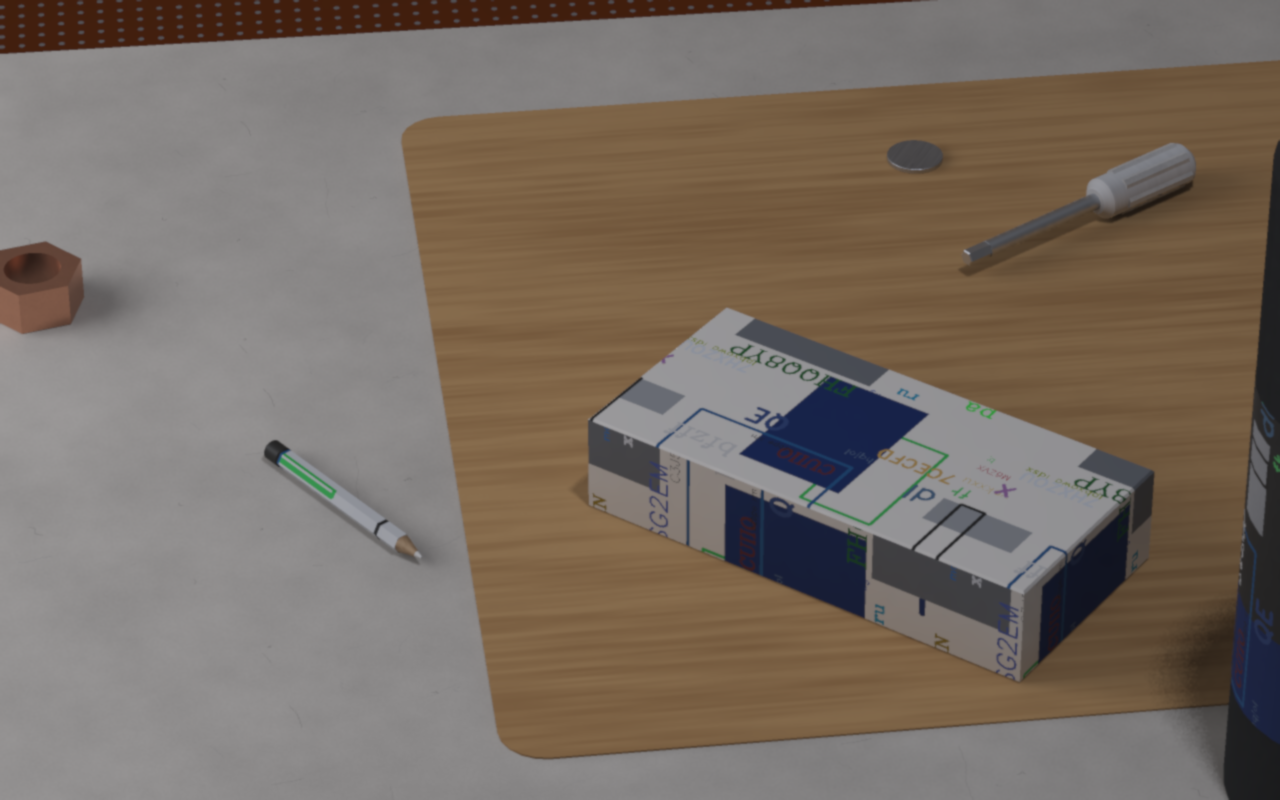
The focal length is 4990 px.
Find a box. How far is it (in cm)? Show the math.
Location: (872, 491)
Edges: (617, 396), (1116, 587)
Size in the image = sqrt((1116 - 617)**2 + (587 - 396)**2) = 534 px
Actual size ~ 18.4 cm
Distance = focal length * actual size / size in the image = 4990 * 18.4 / 534 = 171.9 cm
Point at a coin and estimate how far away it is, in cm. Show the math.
Location: (915, 156)
Edges: (887, 157), (942, 157)
Size in the image = 942 - 887 = 55 px
Actual size ~ 2.1 cm
Distance = focal length * actual size / size in the image = 4990 * 2.1 / 55 = 190.5 cm
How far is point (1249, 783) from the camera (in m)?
1.578
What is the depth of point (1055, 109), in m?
1.945
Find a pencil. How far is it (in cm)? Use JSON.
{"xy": [340, 498], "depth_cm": 172.3}
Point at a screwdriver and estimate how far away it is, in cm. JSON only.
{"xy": [1104, 197], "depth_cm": 186.9}
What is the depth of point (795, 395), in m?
1.717
